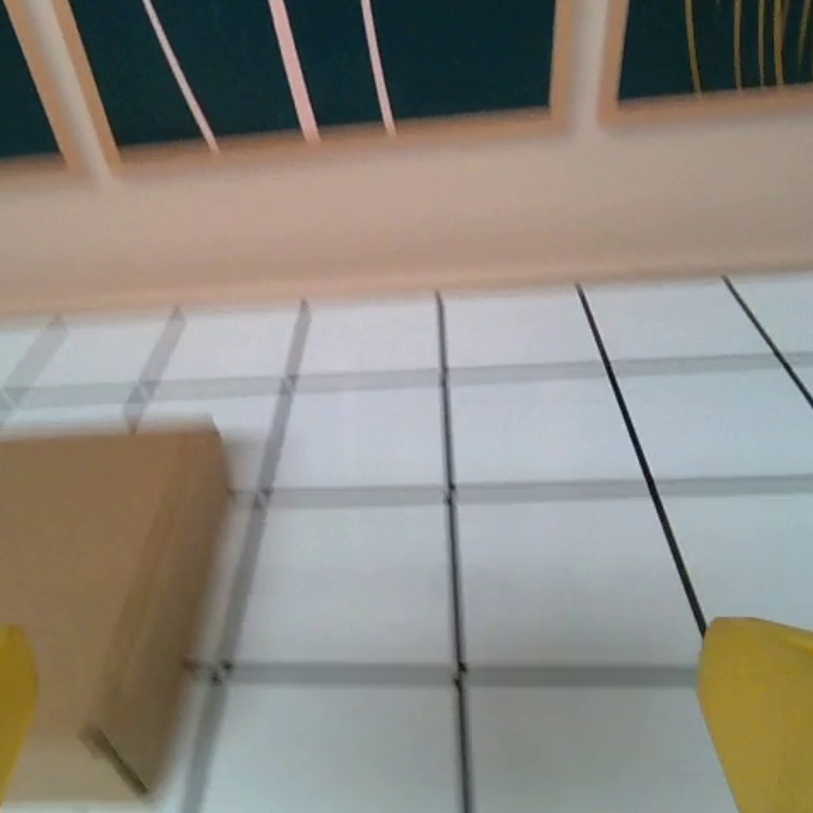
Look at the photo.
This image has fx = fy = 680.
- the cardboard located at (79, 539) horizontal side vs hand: left
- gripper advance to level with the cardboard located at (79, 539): 156 millimeters
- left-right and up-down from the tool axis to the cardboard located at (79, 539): 114 millimeters to the left, 99 millimeters down
